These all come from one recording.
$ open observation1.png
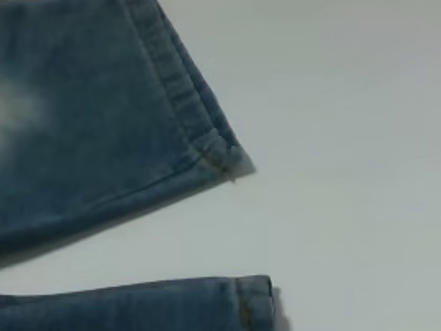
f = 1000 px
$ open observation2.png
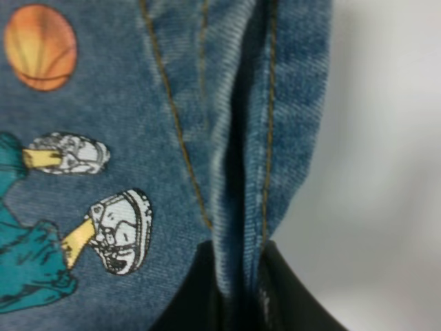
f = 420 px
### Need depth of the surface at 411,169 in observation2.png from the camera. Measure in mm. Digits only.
267

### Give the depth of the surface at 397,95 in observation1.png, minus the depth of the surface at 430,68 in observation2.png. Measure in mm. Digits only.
355

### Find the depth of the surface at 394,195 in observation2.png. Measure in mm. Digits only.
268

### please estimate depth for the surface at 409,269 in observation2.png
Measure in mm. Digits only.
281

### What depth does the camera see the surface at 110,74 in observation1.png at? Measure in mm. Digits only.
621

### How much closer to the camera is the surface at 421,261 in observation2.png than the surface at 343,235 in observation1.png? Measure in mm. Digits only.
240

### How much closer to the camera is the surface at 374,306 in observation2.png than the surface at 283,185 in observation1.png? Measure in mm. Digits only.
271

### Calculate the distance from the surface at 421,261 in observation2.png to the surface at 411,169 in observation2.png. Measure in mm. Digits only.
65

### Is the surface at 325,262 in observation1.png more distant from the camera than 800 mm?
no

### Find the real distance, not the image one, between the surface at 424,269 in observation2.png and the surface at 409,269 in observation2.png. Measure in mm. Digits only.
13

